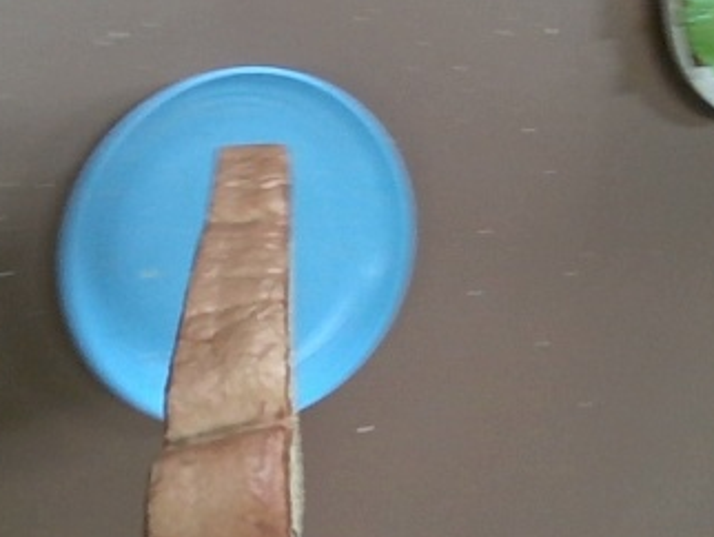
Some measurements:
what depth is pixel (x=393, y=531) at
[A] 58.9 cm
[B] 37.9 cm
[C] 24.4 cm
A
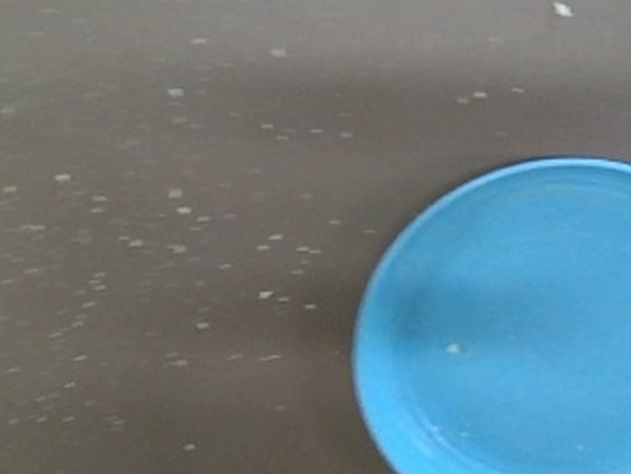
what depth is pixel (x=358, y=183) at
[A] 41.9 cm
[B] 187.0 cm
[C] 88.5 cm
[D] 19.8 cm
A
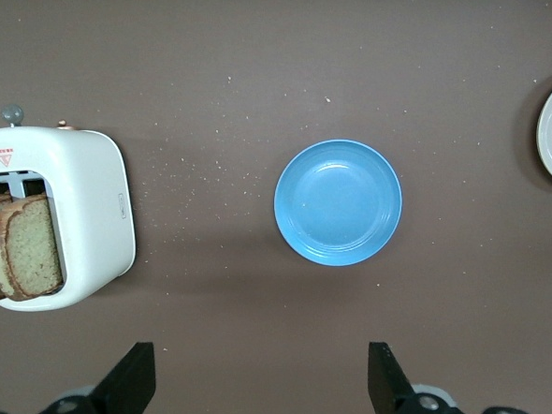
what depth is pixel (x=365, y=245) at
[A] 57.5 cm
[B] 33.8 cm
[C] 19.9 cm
A
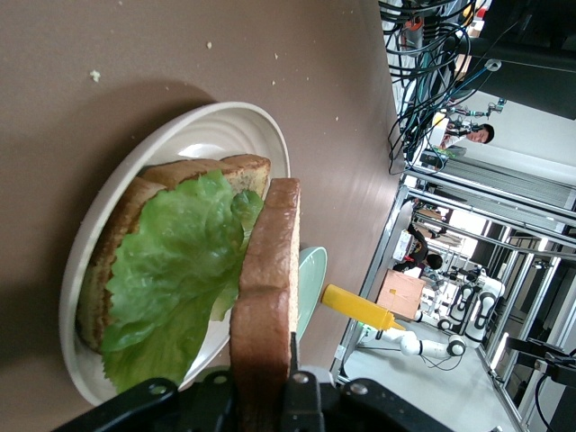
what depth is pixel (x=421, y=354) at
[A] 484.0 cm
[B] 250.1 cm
B
